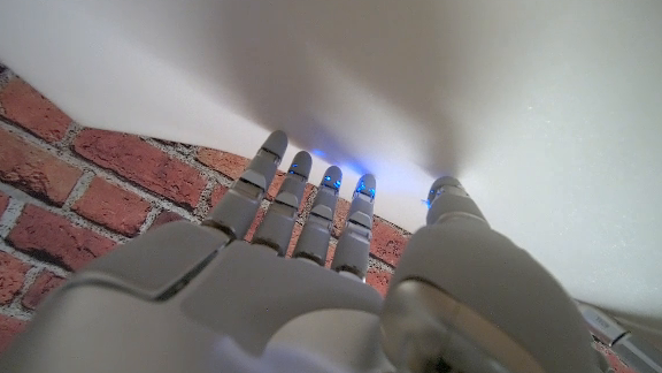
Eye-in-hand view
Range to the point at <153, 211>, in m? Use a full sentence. The point at <153, 211> lies at roughly 0.377 metres from the camera.
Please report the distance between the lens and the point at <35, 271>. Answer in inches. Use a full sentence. The camera is separated from the point at <35, 271> by 13.4 inches.
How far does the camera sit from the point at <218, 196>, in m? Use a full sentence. The range from the camera to the point at <218, 196> is 0.396 metres.
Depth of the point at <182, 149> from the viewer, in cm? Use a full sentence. From the lens, the point at <182, 149> is about 39.0 centimetres away.
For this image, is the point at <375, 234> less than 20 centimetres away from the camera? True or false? false
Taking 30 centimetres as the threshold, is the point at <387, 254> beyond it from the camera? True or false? true
